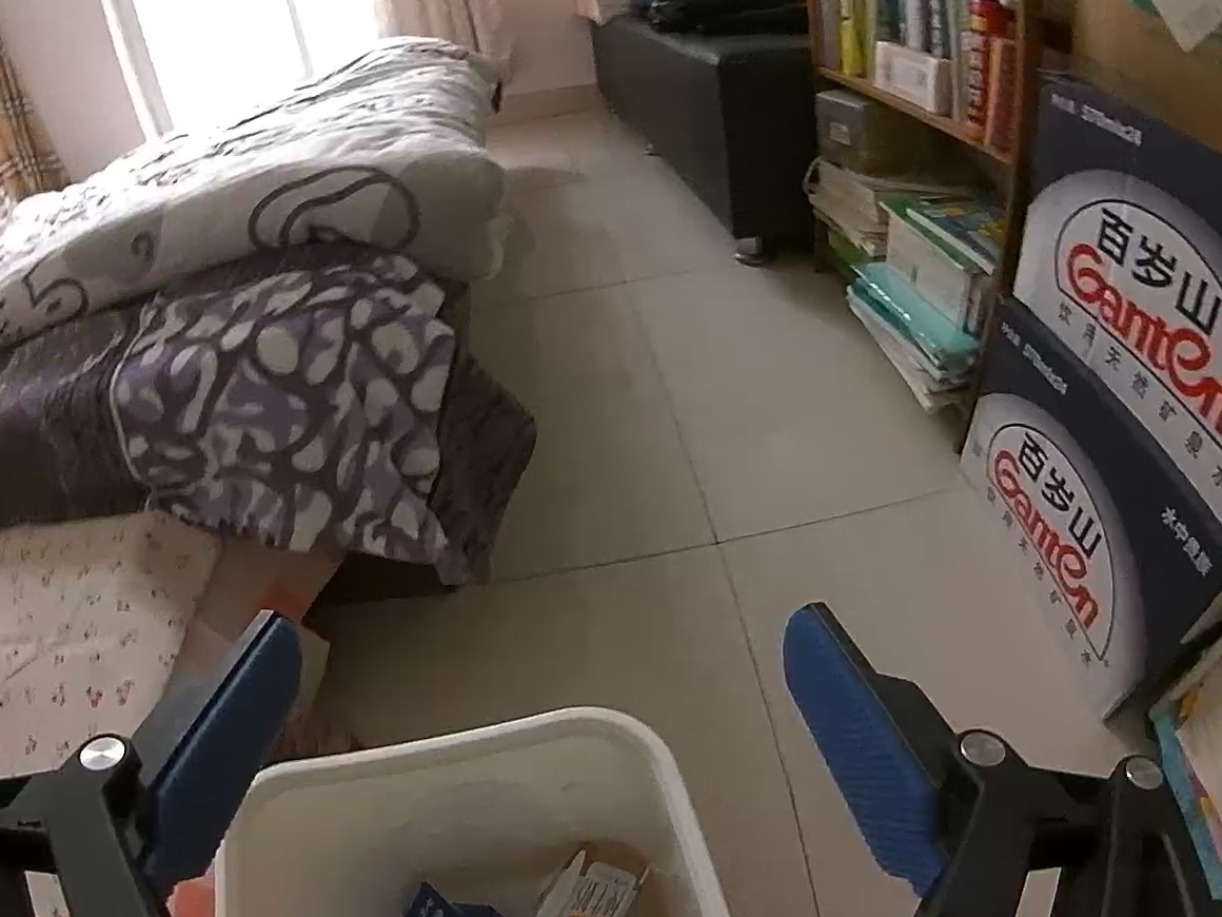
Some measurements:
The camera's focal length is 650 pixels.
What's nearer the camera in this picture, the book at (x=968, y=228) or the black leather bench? the book
